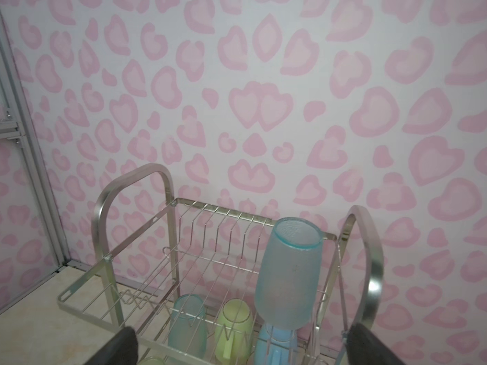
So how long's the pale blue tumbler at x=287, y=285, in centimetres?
Based on the photo, the length of the pale blue tumbler at x=287, y=285 is estimated at 13 cm.
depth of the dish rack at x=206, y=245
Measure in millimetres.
The dish rack at x=206, y=245 appears at a camera distance of 588 mm.
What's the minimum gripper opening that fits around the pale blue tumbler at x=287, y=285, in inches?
The estimated width of the pale blue tumbler at x=287, y=285 is 3 in.
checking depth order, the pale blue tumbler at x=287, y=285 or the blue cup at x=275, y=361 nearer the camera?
Comparing how far the pale blue tumbler at x=287, y=285 and the blue cup at x=275, y=361 are from the camera, the nearer is the pale blue tumbler.
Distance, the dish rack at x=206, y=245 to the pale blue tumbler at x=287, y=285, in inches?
Measured in 3D, the distance from the dish rack at x=206, y=245 to the pale blue tumbler at x=287, y=285 is 14 in.
